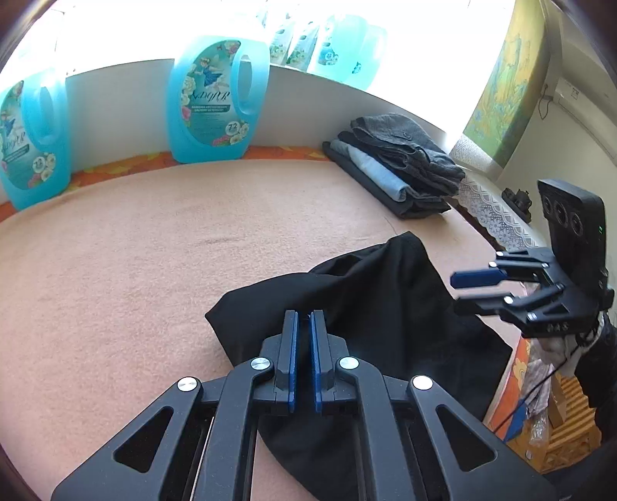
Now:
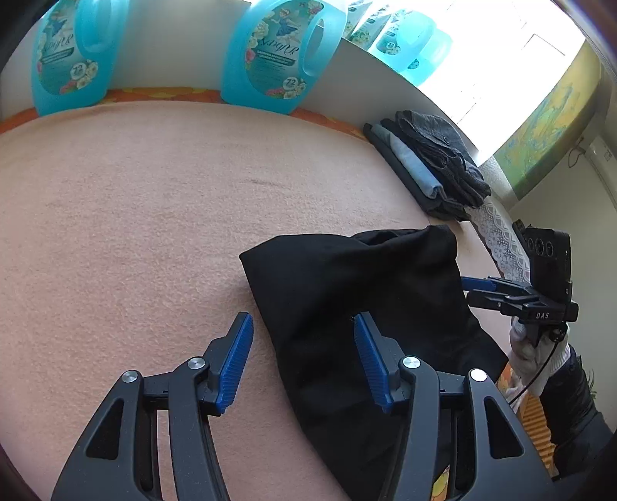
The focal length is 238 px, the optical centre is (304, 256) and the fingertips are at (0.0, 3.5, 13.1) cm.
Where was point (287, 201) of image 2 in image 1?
[241, 253]
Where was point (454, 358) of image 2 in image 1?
[448, 363]
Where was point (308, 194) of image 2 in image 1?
[263, 239]
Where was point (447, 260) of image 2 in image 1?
[420, 266]
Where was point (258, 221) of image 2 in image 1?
[214, 281]
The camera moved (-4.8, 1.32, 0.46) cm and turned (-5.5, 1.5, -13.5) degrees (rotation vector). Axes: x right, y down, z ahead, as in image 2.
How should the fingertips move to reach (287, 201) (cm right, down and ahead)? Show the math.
Match in image 1: (241, 253)
Lens distortion: small
Without the rotation = (241, 253) rotated by (5.5, -1.5, 13.5) degrees = (239, 215)
Shift in x = 239 - 287 = -48 px
Pixels from centre = 239 - 304 = -65 px
Depth = (focal length * move right - pixels from centre * move ahead) / shift = (238 * (-4.8) - (-65) * 0.46) / (-48) = (-1142.4 - (-29.9)) / (-48) = -1112.5 / (-48) = 23.2 cm
Right of the camera = (x - centre x) * depth / focal length = (287 - 304) * 23.2 / 238 = -1.7 cm
Down from the camera = (y - centre y) * depth / focal length = (201 - 256) * 23.2 / 238 = -5.4 cm
Offset = (right, down, depth) - fingertips = (-1.7, -5.4, 23.2) - (0.0, 3.5, 13.1) = (-1.7, -8.9, 10.1) cm
Between the fingers? no
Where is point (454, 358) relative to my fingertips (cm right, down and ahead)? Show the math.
Match in image 1: (448, 363)
Lens distortion: too large to triangulate
Estimated depth ≈ 18.9 cm
Right of the camera ≈ 15.1 cm
Down from the camera ≈ 10.3 cm
Offset = (right, down, depth) - fingertips = (15.1, 10.3, 18.9) - (0.0, 3.5, 13.1) = (15.1, 6.8, 5.8) cm
Between the fingers? no
